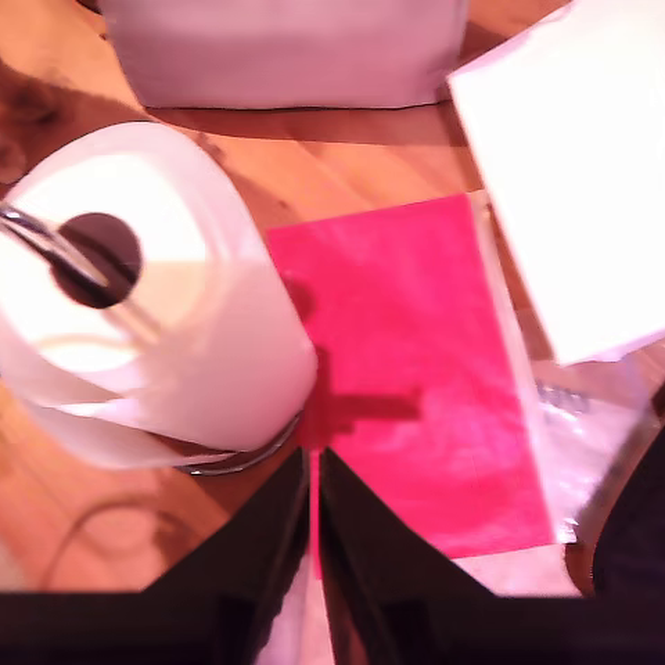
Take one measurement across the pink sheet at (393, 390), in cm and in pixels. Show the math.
Actual size ≈ 14.8 cm
Edges: (305, 411), (509, 363)
Apparent size = √((509 - 305)² + (411 - 363)²) = 210 px
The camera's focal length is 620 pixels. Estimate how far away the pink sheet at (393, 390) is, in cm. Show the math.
Distance = focal length × actual size / apparent size = 620 × 14.8 / 210 = 43.7 cm
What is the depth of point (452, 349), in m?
0.448
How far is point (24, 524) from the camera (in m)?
0.458
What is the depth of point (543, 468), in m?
0.420
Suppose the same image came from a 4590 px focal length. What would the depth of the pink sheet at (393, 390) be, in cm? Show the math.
Distance = focal length × actual size / apparent size = 4590 × 14.8 / 210 = 323.5 cm
